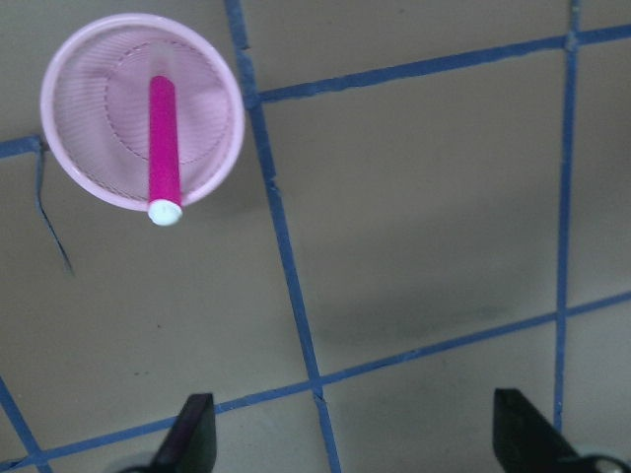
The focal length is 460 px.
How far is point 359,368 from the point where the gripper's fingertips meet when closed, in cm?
25.7

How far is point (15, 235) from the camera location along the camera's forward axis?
12.42 inches

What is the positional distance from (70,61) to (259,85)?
0.131 metres

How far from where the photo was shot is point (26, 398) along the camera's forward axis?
36.0 cm

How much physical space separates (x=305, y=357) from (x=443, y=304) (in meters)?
0.129

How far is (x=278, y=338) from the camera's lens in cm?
38.3

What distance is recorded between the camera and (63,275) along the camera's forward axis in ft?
1.088

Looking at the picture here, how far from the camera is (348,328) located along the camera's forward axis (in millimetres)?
392

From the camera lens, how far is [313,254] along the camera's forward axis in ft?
1.187

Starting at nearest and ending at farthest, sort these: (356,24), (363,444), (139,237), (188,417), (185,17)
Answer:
(188,417), (185,17), (356,24), (139,237), (363,444)

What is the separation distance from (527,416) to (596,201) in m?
0.335

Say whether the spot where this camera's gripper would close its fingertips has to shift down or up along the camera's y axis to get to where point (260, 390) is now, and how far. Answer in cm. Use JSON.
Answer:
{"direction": "down", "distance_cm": 7.6}

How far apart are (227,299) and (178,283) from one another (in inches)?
1.53

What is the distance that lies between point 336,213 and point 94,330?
0.677 ft

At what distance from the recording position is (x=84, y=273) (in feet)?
1.095

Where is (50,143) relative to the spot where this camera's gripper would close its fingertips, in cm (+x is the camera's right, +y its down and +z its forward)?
(-13.4, -10.0, 5.0)

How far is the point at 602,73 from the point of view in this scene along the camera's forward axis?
0.352 meters

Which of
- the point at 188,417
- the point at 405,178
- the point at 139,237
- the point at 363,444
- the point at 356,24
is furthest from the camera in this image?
the point at 363,444

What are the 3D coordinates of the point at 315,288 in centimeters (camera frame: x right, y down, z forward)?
(-0.2, 4.2, 37.3)

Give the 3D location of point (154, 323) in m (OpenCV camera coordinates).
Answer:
(-0.127, 0.068, 0.358)

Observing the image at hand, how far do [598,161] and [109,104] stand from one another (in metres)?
0.377

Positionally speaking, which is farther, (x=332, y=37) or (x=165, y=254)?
(x=165, y=254)

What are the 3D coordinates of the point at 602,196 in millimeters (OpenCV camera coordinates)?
(245, -34, 392)

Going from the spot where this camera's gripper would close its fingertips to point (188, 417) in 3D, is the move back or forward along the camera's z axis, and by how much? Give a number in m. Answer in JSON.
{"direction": "back", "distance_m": 0.032}

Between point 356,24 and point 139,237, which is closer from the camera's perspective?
point 356,24

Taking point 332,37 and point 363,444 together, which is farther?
point 363,444

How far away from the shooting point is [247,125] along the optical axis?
31.8 cm
